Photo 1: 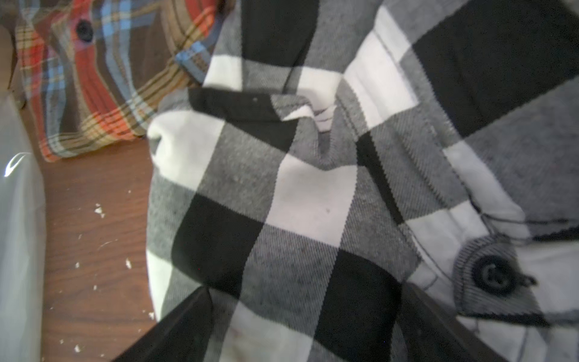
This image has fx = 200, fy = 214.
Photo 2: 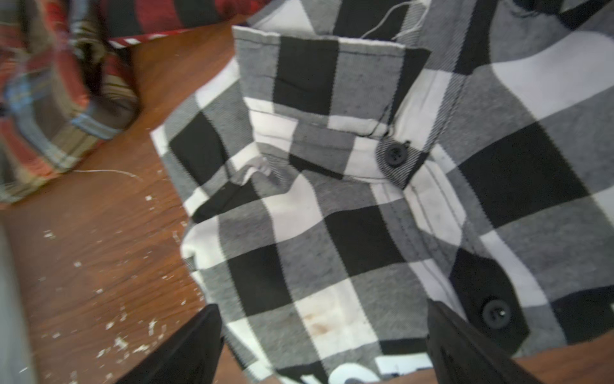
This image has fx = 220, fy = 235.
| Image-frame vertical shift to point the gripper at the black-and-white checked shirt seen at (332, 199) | Up. |
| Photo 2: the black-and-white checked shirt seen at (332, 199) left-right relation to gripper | Right. |
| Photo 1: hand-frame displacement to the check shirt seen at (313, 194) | Right 1 centimetre, up 4 centimetres, forward 3 centimetres. |
